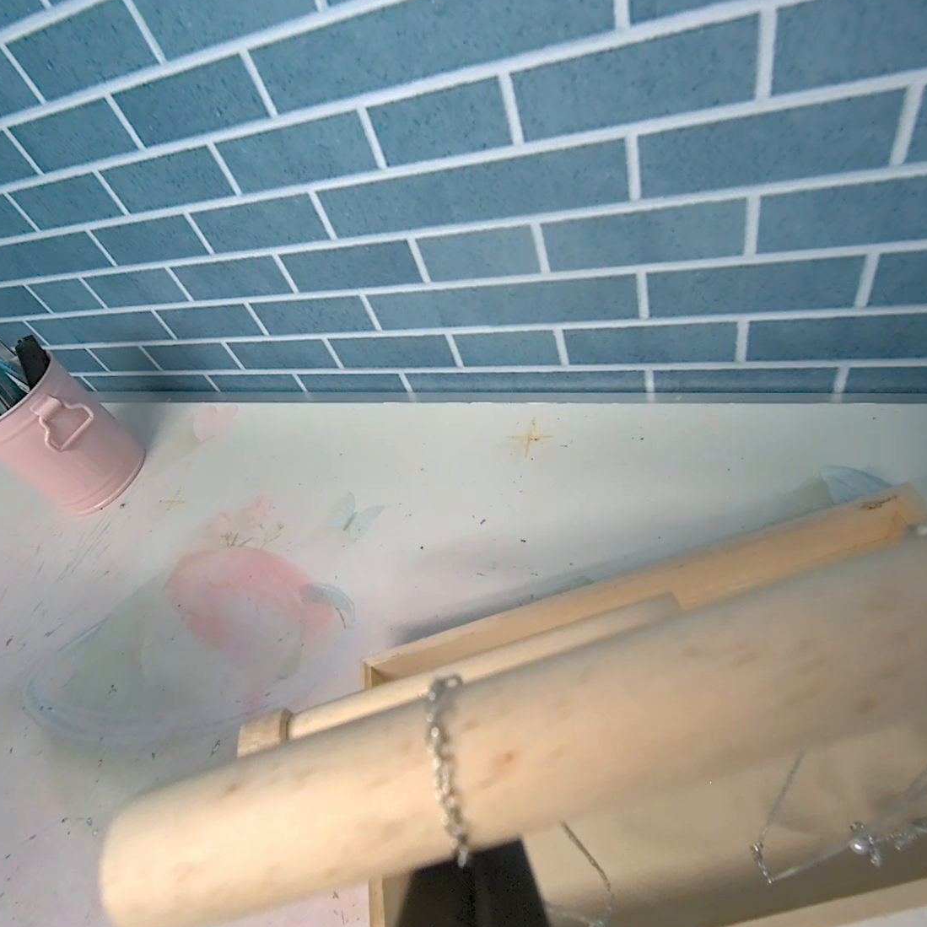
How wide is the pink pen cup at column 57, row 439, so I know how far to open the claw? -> 11.3 cm or so.
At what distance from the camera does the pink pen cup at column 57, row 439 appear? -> 49.2 cm or so.
